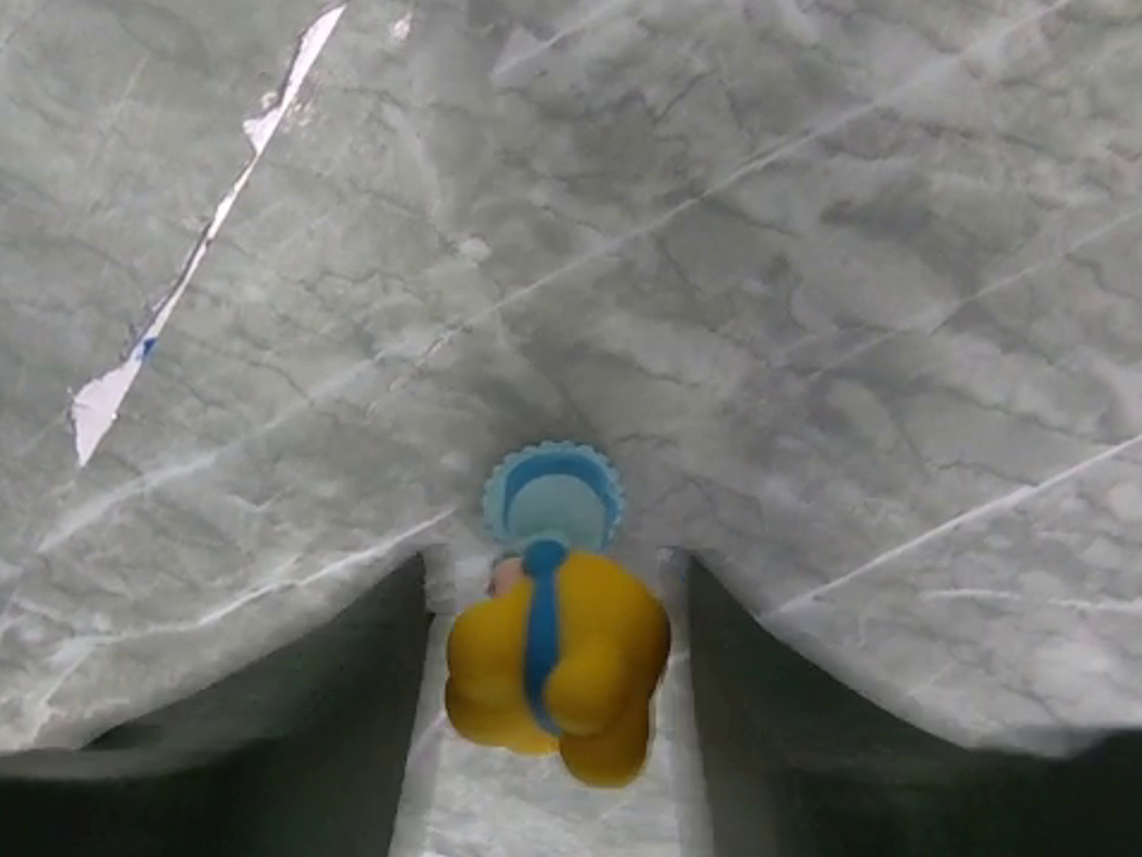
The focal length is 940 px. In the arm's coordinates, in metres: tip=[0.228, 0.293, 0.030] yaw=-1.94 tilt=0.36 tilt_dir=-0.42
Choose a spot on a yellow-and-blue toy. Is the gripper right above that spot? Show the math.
Yellow-and-blue toy: at (556, 661)
Spot straight below the gripper: (554, 570)
Error right in the picture ≈ 0.002 m
Error up in the picture ≈ 0.007 m (as if seen from straight overhead; perspective puts the point's pixel below the landing spot)
Picture right, in the arm's axes = (cos(yaw), sin(yaw)) = (cos(-1.94), sin(-1.94)) = (-0.361, -0.933)
Picture up, in the arm's axes = (-sin(yaw), cos(yaw)) = (0.933, -0.361)
Move = error right × picture right + error up × picture up = 0.002 × (-0.361, -0.933) + 0.007 × (0.933, -0.361) = (0.006, -0.004) m
New position = tip + move = (0.228, 0.293) + (0.006, -0.004) = (0.234, 0.289) m
Length of the move = √(0.006² + (-0.004)²) = 0.007 m
Lined up (within 0.02 m)? 0.007 < 0.02, so yes
